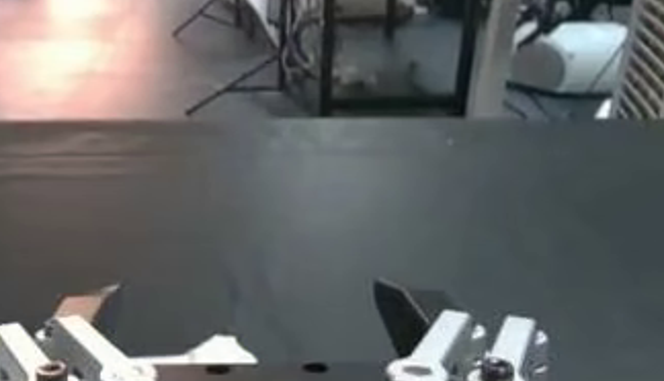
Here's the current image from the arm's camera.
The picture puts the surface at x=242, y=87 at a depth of 2.6 m.
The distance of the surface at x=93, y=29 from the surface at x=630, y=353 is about 3.5 m.
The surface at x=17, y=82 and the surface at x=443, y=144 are 2.6 m apart.
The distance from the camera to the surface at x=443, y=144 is 0.6 m.
